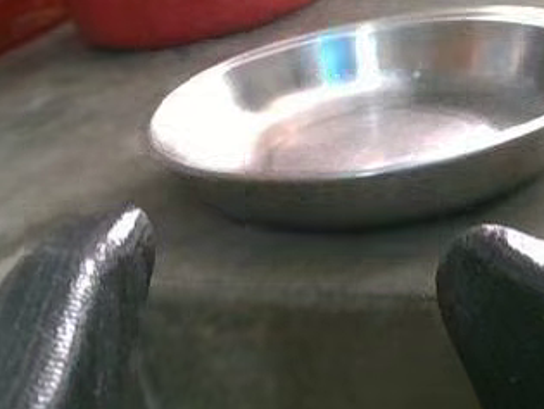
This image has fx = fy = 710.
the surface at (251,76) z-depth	31.2 cm
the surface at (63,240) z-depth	8.3 cm
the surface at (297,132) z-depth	30.1 cm
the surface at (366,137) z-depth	28.4 cm
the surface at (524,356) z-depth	8.0 cm
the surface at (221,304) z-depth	21.7 cm
